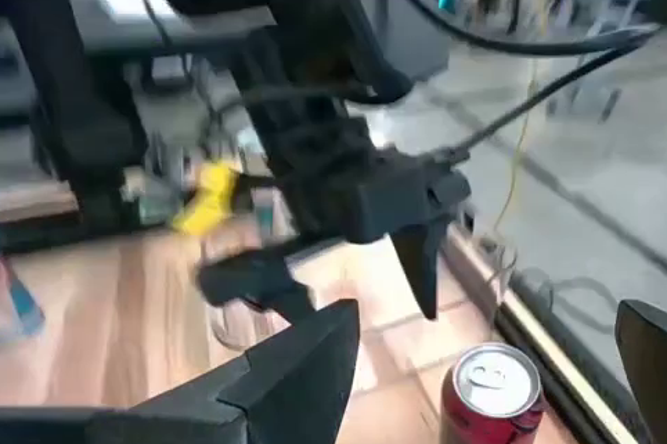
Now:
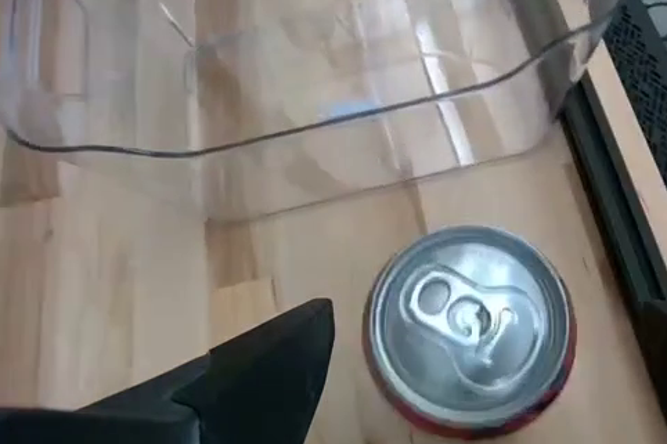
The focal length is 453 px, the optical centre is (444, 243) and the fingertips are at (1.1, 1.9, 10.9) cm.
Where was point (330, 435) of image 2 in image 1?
out of view
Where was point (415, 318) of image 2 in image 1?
[471, 381]
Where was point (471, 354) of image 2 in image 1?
[498, 391]
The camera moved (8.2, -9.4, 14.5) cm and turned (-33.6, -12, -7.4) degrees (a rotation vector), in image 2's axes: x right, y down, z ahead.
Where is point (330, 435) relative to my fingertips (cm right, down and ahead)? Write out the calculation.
Same point in image 1: out of view, so can't triangulate
Depth by eye ≈ 22.8 cm
Right of the camera = (x - centre x) * depth / focal length = (330 - 444) * 22.8 / 453 = -5.7 cm
Down from the camera = (y - centre y) * depth / focal length = (435 - 243) * 22.8 / 453 = 9.7 cm
From the fingertips = (right, down, depth) - fingertips = (-5.7, 9.7, 22.8) - (1.1, 1.9, 10.9) = (-6.8, 7.8, 11.9) cm
Would closing now pinch that exact spot? no
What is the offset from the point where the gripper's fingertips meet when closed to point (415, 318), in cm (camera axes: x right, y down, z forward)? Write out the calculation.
Same point in image 1: (471, 381)
Lens distortion: small
Corrected for the turn = (471, 381) rotated by (33.6, 12, 7.4) degrees = (570, 116)
Disparity in y = 116 - 318 = -202 px
Pixels from centre = 116 - 243 = -127 px
Depth = (focal length * move down - pixels from centre * move ahead) / disparity = (453 * (-9.4) - (-127) * 14.5) / (-202) = (-4258.2 - (-1841.5)) / (-202) = -2416.7 / (-202) = 12.0 cm
Right of the camera = (x - centre x) * depth / focal length = (415 - 444) * 12.0 / 453 = -0.8 cm
Down from the camera = (y - centre y) * depth / focal length = (318 - 243) * 12.0 / 453 = 2.0 cm
From the fingertips = (right, down, depth) - fingertips = (-0.8, 2.0, 12.0) - (1.1, 1.9, 10.9) = (-1.9, 0.1, 1.1) cm
Would closing now pinch that exact spot? maybe
